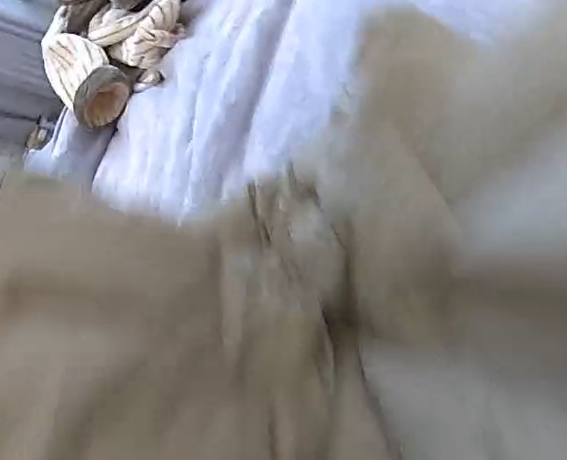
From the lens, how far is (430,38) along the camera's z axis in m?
0.259

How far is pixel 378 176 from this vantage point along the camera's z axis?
0.240 m

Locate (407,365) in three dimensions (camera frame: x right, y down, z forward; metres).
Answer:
(0.046, 0.050, 0.192)

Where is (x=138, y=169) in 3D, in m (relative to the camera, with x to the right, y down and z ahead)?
(-0.189, -0.087, 0.697)

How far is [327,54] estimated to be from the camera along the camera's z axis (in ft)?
1.363

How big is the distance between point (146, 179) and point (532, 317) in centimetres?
55.7

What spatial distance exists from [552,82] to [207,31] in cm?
55.7

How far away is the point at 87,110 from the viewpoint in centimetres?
86.7

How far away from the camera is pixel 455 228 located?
197 mm

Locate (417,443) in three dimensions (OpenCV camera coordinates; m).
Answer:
(0.046, 0.073, 0.172)

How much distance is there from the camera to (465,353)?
0.570 ft

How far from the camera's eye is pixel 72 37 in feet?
2.957

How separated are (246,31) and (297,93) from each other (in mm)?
166

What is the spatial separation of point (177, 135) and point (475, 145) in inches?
17.86

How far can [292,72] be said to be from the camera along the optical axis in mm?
452

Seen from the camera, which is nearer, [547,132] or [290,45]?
[547,132]

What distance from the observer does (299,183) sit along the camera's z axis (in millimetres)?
279

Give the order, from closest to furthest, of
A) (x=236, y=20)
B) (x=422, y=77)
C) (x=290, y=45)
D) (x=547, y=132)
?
(x=547, y=132) < (x=422, y=77) < (x=290, y=45) < (x=236, y=20)

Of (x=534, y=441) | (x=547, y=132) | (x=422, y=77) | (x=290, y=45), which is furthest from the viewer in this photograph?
(x=290, y=45)

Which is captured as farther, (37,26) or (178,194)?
(37,26)

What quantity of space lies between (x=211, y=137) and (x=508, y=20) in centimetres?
34.3

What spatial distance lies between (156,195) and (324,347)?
42.7 cm

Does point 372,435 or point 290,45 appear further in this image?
point 290,45
